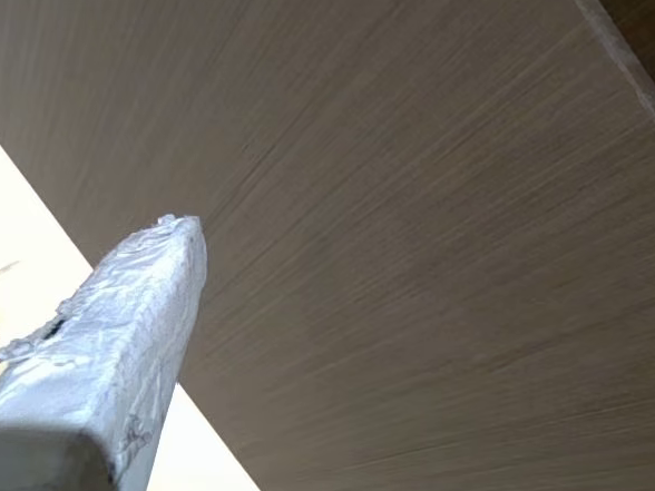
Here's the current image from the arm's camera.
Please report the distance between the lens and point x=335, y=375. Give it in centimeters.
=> 23.4 centimetres
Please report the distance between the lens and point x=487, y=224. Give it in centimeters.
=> 15.8 centimetres
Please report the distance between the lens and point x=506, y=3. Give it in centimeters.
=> 12.9 centimetres
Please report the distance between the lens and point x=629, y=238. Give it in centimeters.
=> 13.4 centimetres
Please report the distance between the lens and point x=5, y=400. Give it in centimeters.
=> 9.1 centimetres
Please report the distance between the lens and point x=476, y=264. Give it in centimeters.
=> 16.6 centimetres
